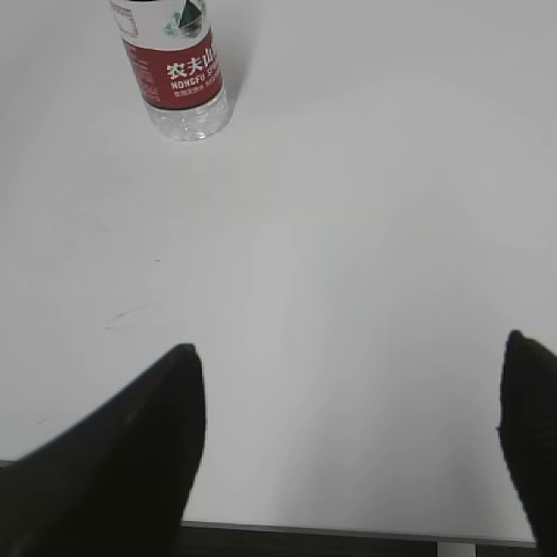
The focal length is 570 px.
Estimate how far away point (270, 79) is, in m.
0.513
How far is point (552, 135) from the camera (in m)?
0.481
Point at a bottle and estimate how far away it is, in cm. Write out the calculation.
Location: (166, 34)
Edge pixels: (134, 74), (216, 56)
Apparent size = sqrt((216 - 134)^2 + (74 - 56)^2) = 84 px
Physical size: about 6.0 cm
Depth = focal length * physical size / apparent size = 570 * 6.0 / 84 = 40.7 cm
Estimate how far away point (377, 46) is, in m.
0.545
